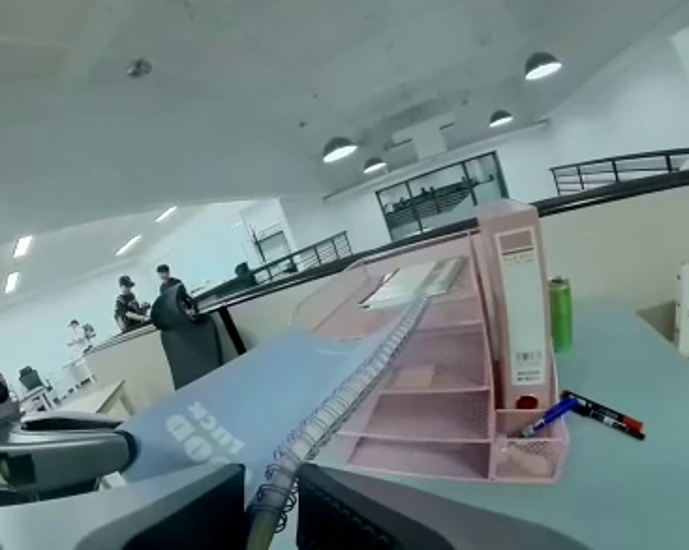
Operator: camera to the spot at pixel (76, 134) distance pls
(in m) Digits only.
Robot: 1.79
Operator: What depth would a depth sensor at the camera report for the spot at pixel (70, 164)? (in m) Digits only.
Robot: 1.80
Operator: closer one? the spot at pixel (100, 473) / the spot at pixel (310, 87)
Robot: spot at pixel (100, 473)
